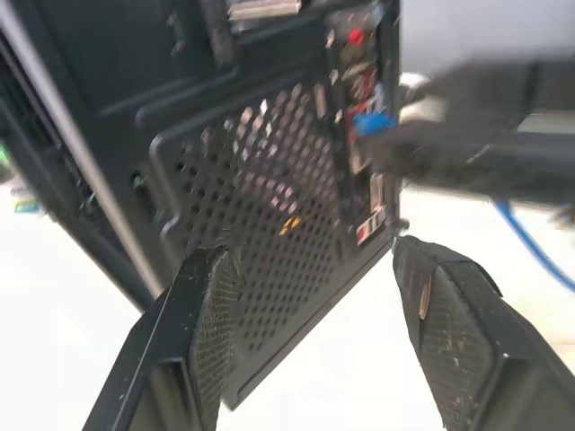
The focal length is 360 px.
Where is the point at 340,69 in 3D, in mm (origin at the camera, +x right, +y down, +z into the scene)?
(28, -78, 186)

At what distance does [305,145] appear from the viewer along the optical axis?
0.185 m

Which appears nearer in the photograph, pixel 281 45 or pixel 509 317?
pixel 509 317

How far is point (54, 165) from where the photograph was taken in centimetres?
41.0

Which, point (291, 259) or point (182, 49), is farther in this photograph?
point (291, 259)

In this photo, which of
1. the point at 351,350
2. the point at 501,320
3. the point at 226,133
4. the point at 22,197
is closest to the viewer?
the point at 501,320

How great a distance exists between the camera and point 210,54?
132 millimetres

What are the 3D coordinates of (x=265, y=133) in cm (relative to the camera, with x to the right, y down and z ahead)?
(-1.0, -3.9, 16.3)

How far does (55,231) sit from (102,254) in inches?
4.40

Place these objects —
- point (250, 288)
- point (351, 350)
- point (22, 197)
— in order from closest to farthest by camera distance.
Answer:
point (250, 288) → point (351, 350) → point (22, 197)

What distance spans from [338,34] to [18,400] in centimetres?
30.9

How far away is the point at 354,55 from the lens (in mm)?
191

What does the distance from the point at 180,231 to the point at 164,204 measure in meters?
0.014

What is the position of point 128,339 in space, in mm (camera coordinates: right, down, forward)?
(-29, 22, 65)

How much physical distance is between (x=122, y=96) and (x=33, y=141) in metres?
0.362

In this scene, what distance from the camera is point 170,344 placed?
6.2 cm

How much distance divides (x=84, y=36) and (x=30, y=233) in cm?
42.5

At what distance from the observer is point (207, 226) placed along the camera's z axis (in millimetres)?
156

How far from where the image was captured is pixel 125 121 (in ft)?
0.384

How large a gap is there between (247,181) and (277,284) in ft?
0.227

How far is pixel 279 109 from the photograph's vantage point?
16.4cm

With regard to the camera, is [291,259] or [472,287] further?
[291,259]

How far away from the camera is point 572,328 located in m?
0.214
